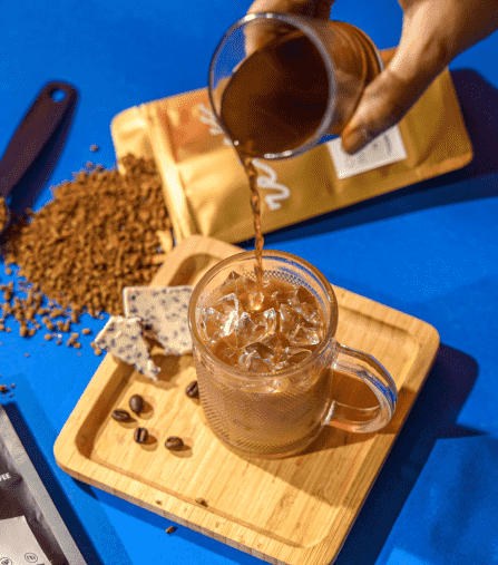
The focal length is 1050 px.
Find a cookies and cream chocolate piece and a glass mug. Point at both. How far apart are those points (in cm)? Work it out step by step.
Cookies and cream chocolate piece: at (162, 314), depth ≈ 60.5 cm
Glass mug: at (291, 388), depth ≈ 50.9 cm
Gap in the image plane ≈ 7.8 cm
Depth gap = 60.5 - 50.9 = 9.6 cm
Distance = sqrt(gap in the image plane^2 + depth gap^2) = sqrt(7.8^2 + 9.6^2) = 12.4 cm
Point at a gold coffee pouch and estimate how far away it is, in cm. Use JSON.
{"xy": [282, 182], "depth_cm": 67.6}
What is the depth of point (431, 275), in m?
0.671
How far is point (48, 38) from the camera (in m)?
0.772
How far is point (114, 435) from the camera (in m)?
0.585
